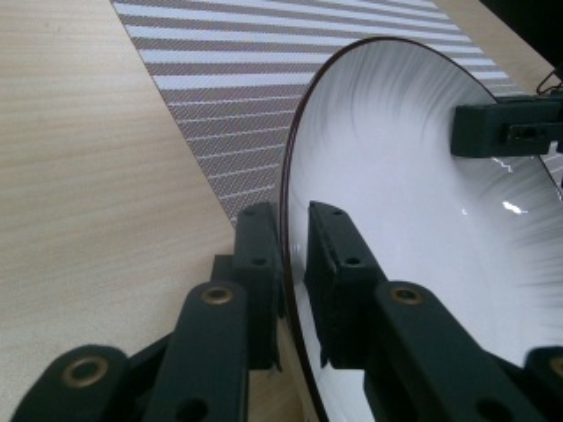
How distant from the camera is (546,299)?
18.6cm

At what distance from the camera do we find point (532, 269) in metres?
0.191

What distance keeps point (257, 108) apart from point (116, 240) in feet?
0.413

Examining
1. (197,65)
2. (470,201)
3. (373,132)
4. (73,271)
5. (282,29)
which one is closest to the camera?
(73,271)

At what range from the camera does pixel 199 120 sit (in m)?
0.209

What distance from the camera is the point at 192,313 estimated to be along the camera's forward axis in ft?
0.210

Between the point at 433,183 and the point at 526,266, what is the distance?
0.204ft

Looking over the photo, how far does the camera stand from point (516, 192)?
19.5 cm

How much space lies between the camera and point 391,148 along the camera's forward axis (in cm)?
17.1

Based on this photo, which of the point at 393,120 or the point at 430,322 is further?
the point at 393,120

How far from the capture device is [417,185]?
179mm

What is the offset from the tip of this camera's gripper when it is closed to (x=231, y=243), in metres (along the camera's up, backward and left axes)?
(-0.007, -0.060, 0.024)

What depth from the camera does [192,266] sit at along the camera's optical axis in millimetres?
159

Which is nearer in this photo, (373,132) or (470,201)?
(373,132)

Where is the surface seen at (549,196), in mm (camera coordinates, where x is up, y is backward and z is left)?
(7, -194, -130)

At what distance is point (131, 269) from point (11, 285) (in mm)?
40

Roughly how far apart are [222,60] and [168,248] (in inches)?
5.77

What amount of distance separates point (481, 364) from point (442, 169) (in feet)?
0.482

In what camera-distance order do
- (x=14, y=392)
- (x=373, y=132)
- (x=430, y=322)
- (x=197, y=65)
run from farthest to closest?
(x=197, y=65)
(x=373, y=132)
(x=14, y=392)
(x=430, y=322)

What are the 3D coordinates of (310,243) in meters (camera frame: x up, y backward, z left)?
(-0.008, -0.095, -0.007)

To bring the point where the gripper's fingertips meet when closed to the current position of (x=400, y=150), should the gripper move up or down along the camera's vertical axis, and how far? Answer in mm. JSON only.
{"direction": "up", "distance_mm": 34}

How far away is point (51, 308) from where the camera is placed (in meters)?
0.127

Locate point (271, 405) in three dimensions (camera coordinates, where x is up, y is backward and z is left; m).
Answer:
(-0.073, -0.143, 0.004)

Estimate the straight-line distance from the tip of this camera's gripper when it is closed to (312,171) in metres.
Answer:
0.032

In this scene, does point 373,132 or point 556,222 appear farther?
point 556,222

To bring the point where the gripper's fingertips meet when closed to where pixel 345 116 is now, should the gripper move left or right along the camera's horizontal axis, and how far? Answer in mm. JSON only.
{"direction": "right", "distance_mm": 24}

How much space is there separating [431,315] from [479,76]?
0.457 meters
